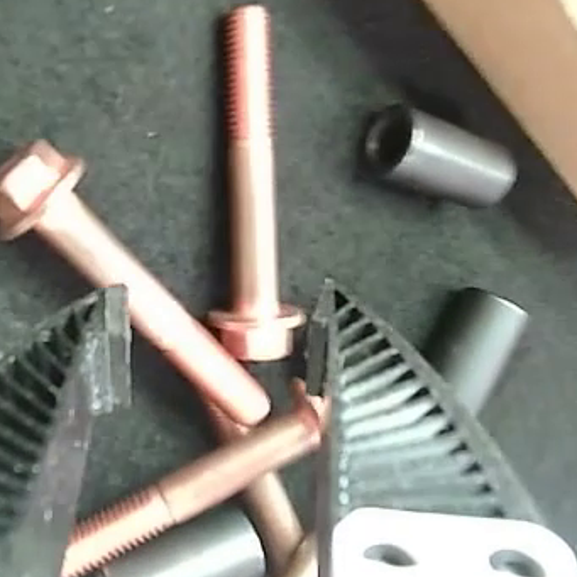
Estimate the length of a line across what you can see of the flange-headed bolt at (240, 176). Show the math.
Physical size ≈ 8.1 cm
Edges: (224, 21), (259, 359)
Size in the image = √((259 - 224)² + (359 - 21)²) = 340 px
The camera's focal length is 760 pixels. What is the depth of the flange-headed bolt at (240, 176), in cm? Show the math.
Depth = focal length · physical size / size in the image = 760 · 8.1 / 340 = 18.1 cm
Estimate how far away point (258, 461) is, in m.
0.174
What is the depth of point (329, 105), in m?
0.195
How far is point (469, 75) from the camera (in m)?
0.214
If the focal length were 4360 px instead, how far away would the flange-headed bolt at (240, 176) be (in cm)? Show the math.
Depth = focal length · physical size / size in the image = 4360 · 8.1 / 340 = 103.9 cm
